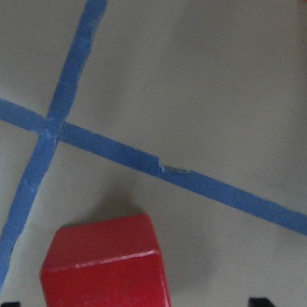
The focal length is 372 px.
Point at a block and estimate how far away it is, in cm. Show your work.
Position in the image: (109, 299)
Opposite edges: (47, 306), (166, 285)
Span in the image = sqrt((166 - 47)^2 + (306 - 285)^2) = 121 px
Real span ≈ 4.8 cm
Depth = focal length * real span / span in the image = 372 * 4.8 / 121 = 14.8 cm
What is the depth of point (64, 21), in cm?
17.2
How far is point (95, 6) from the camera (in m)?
0.17
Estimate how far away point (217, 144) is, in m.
0.18
